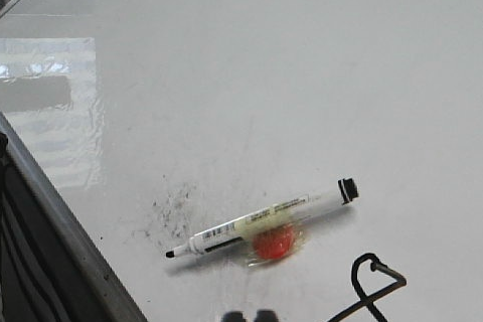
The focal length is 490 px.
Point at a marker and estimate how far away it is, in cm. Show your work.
Location: (307, 206)
Edges: (168, 257), (356, 188)
Apparent size = √((356 - 168)² + (257 - 188)²) = 200 px
Real size ≈ 13.7 cm
Depth = focal length · real size / apparent size = 490 · 13.7 / 200 = 33.6 cm
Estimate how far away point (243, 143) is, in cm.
39.3
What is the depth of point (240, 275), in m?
0.33
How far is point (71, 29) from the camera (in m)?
0.66
